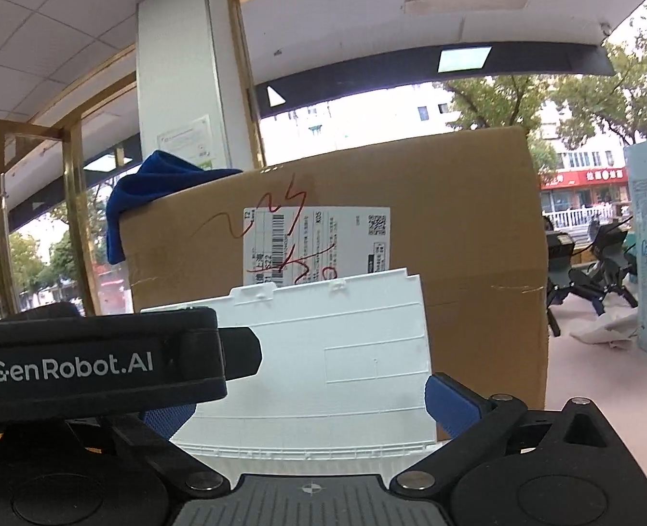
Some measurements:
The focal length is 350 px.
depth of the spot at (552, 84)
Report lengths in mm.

3093 millimetres

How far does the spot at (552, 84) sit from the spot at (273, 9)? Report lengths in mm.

3070 millimetres

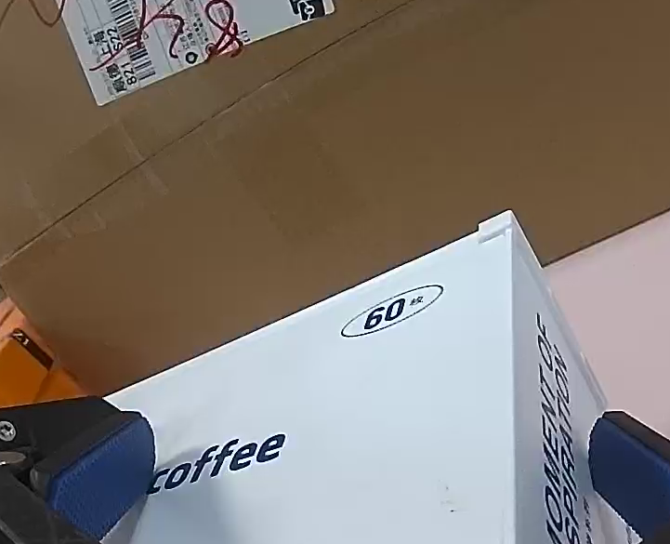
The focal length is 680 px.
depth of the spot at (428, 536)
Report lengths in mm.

88 millimetres

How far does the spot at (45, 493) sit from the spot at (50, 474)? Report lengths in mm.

4 millimetres

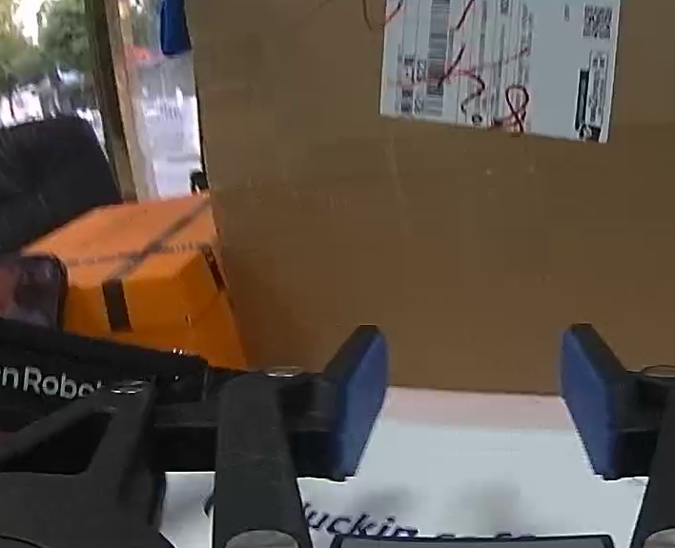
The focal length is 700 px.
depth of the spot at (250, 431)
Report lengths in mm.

85 millimetres

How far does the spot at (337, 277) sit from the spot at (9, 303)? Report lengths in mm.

216 millimetres

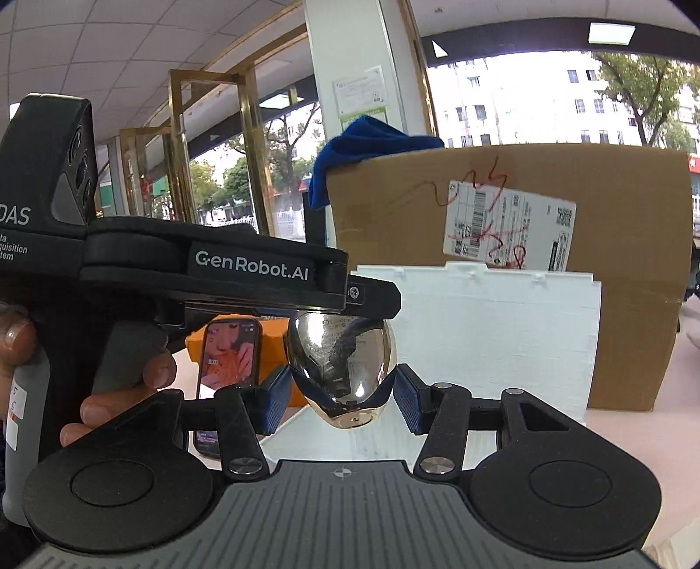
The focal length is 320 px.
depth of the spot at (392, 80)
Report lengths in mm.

1405 millimetres

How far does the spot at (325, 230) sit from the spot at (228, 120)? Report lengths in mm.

2593 millimetres

